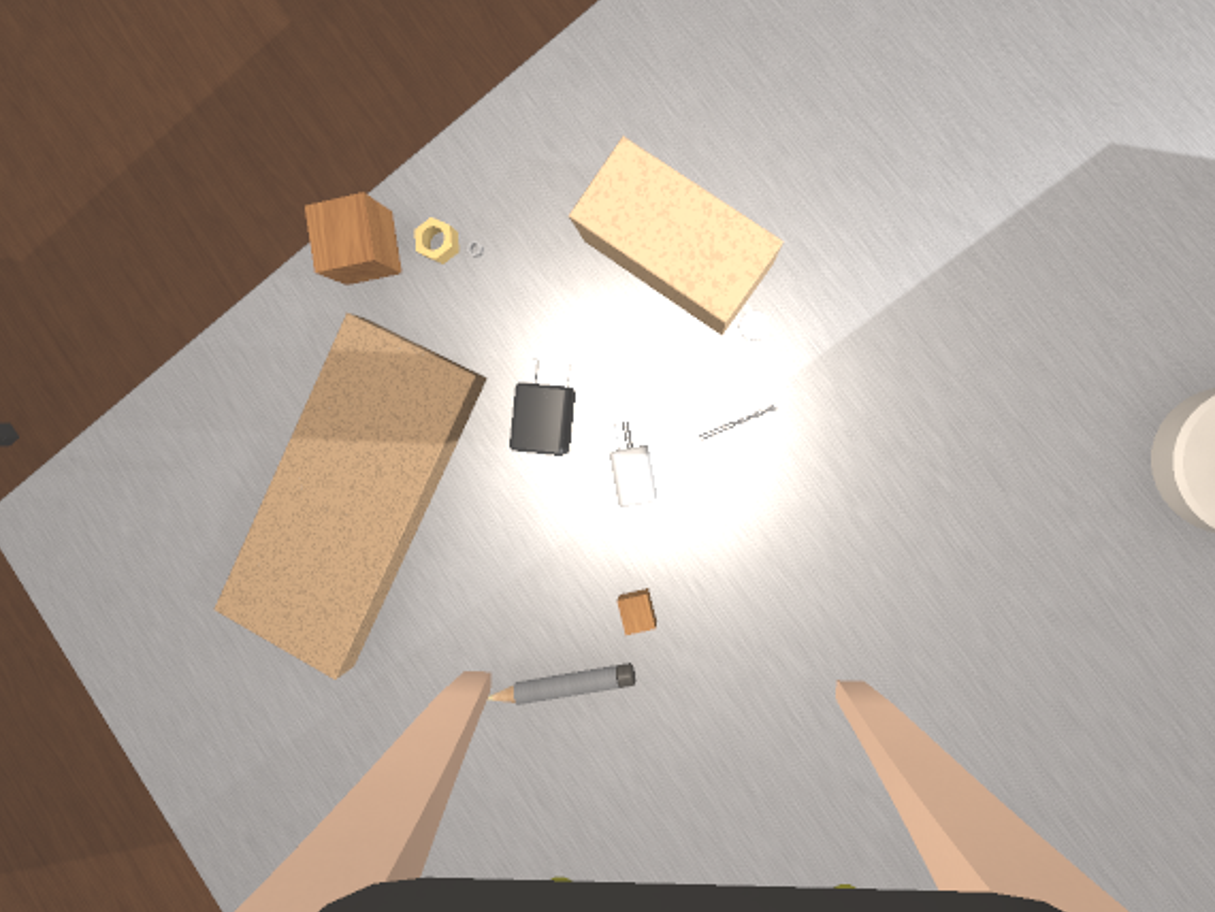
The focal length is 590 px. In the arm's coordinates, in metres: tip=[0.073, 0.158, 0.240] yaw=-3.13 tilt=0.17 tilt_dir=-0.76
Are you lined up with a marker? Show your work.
Marker: at (568, 685)
Spot straight below the gripper: (685, 519)
Gap right in the image ≈ -0.075 m
Gap up in the image ≈ -0.110 m
Image right, in the arm's axes = (cos(yaw), sin(yaw)) = (cos(-3.13), sin(-3.13)) = (-1.000, -0.012)
Image up, in the arm's axes = (-sin(yaw), cos(yaw)) = (0.012, -1.000)
Move = gap right · image right + gap up · image up = -0.075 · (-1.000, -0.012) + (-0.110) · (0.012, -1.000) = (0.074, 0.111) m
Goal = tip + move = (0.073, 0.158) + (0.074, 0.111) = (0.147, 0.269) m
Distance to move = √(0.074² + 0.111²) = 0.133 m
Lined up (within 0.02 m)? 0.133 ≥ 0.02, so no
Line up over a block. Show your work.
Block: at (636, 612)
Spot straight below the gripper: (685, 519)
Gap right in the image ≈ -0.031 m
Gap up in the image ≈ -0.060 m
Image right, in the arm's axes = (cos(yaw), sin(yaw)) = (cos(-3.13), sin(-3.13)) = (-1.000, -0.012)
Image up, in the arm's axes = (-sin(yaw), cos(yaw)) = (0.012, -1.000)
Move = gap right · image right + gap up · image up = -0.031 · (-1.000, -0.012) + (-0.060) · (0.012, -1.000) = (0.030, 0.060) m
Goal = tip + move = (0.073, 0.158) + (0.030, 0.060) = (0.103, 0.218) m
Distance to move = √(0.030² + 0.060²) = 0.067 m
Lined up already (within 0.02 m)? 0.067 ≥ 0.02, so no
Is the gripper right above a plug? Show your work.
Plug: at (632, 469)
Spot straight below the gripper: (685, 519)
Gap right in the image ≈ -0.034 m
Gap up in the image ≈ 0.034 m
Image right, in the arm's axes = (cos(yaw), sin(yaw)) = (cos(-3.13), sin(-3.13)) = (-1.000, -0.012)
Image up, in the arm's axes = (-sin(yaw), cos(yaw)) = (0.012, -1.000)
Move = gap right · image right + gap up · image up = -0.034 · (-1.000, -0.012) + 0.034 · (0.012, -1.000) = (0.034, -0.034) m
Goal = tip + move = (0.073, 0.158) + (0.034, -0.034) = (0.107, 0.124) m
Distance to move = √(0.034² + (-0.034)²) = 0.048 m
Lined up (within 0.02 m)? 0.048 ≥ 0.02, so no
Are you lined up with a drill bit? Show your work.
Drill bit: at (732, 425)
Spot straight below the gripper: (685, 519)
Gap right in the image ≈ 0.029 m
Gap up in the image ≈ 0.064 m
Image right, in the arm's axes = (cos(yaw), sin(yaw)) = (cos(-3.13), sin(-3.13)) = (-1.000, -0.012)
Image up, in the arm's axes = (-sin(yaw), cos(yaw)) = (0.012, -1.000)
Move = gap right · image right + gap up · image up = 0.029 · (-1.000, -0.012) + 0.064 · (0.012, -1.000) = (-0.028, -0.064) m
Goal = tip + move = (0.073, 0.158) + (-0.028, -0.064) = (0.045, 0.094) m
Distance to move = √((-0.028)² + (-0.064)²) = 0.070 m
Lined up (within 0.02 m)? 0.070 ≥ 0.02, so no
